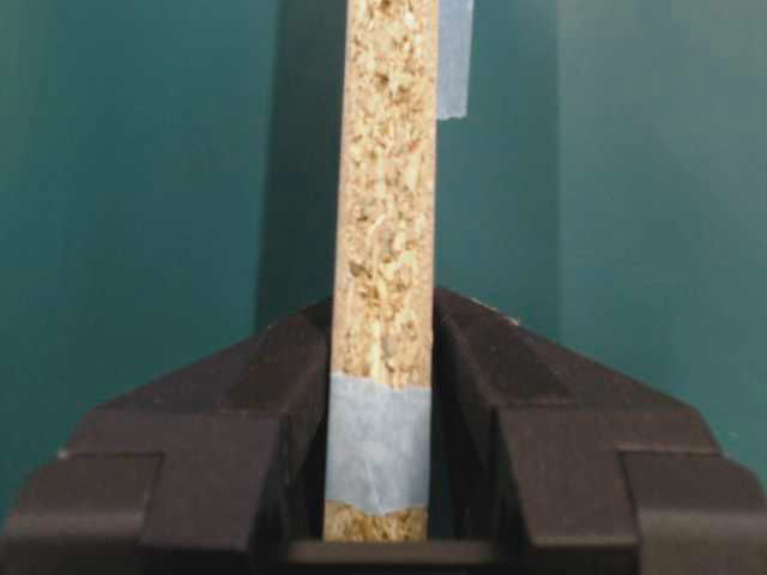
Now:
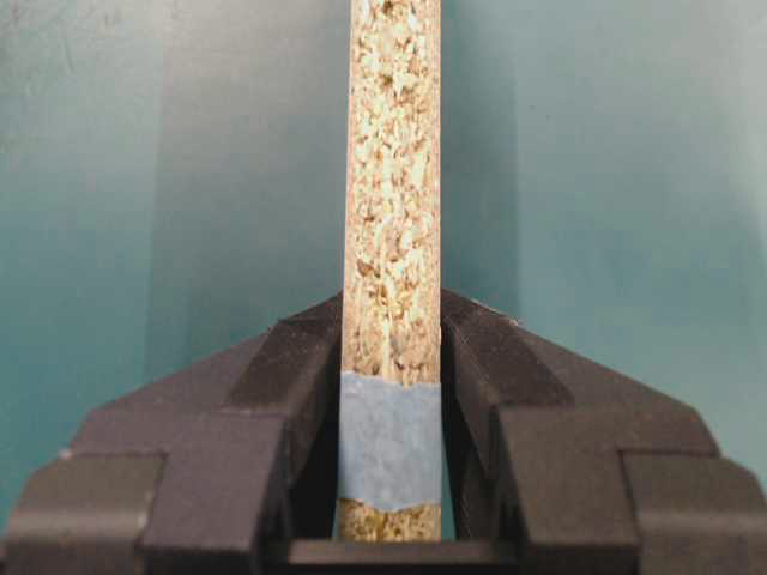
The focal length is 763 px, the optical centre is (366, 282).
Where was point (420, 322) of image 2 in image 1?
moved
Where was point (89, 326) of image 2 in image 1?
out of view
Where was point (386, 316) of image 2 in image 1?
moved
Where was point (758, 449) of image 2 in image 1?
out of view
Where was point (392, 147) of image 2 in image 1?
moved
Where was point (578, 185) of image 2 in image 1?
out of view
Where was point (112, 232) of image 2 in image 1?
out of view
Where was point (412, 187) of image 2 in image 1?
moved
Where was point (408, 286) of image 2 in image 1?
moved
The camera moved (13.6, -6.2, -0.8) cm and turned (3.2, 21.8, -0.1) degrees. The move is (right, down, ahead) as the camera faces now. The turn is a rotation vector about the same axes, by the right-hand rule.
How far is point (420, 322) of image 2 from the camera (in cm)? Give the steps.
Same point in image 1: it moved, so can't triangulate
Depth by eye: about 12.1 cm
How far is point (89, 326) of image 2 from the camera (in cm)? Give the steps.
Same point in image 1: out of view, so can't triangulate
Depth by eye: about 18.4 cm
